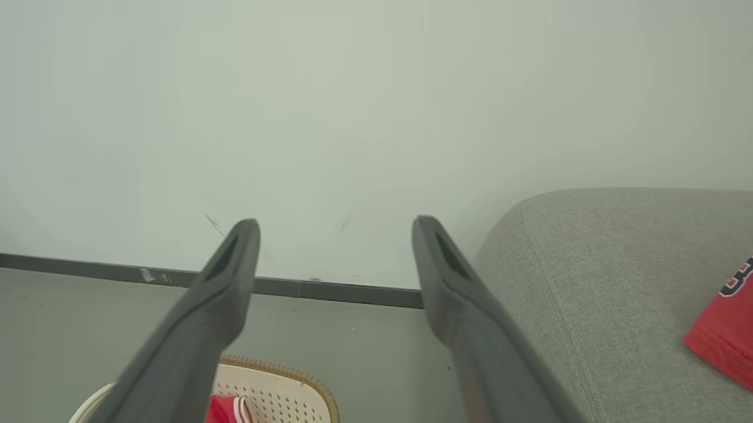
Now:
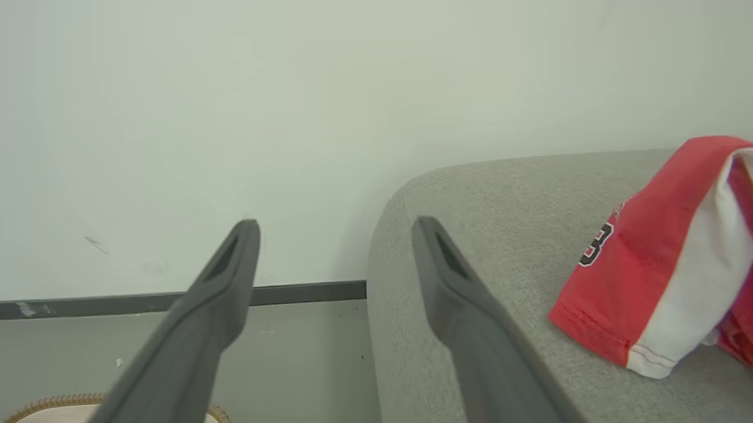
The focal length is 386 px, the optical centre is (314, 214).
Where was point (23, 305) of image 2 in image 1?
[145, 271]
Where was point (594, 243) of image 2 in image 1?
[738, 275]
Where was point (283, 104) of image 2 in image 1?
[404, 115]
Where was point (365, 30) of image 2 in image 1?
[497, 50]
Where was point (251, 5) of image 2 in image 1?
[389, 22]
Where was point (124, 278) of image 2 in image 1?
hidden
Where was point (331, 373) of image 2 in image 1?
[417, 378]
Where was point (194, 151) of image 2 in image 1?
[314, 152]
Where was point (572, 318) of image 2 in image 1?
[709, 344]
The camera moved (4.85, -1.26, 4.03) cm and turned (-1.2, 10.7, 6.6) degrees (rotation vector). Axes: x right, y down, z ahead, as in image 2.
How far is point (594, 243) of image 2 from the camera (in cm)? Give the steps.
Same point in image 1: (738, 275)
Lens distortion: too large to triangulate
Depth ≈ 23.1 cm
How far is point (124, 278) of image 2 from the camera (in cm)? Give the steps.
Same point in image 1: hidden, so can't triangulate
Depth ≈ 68.8 cm
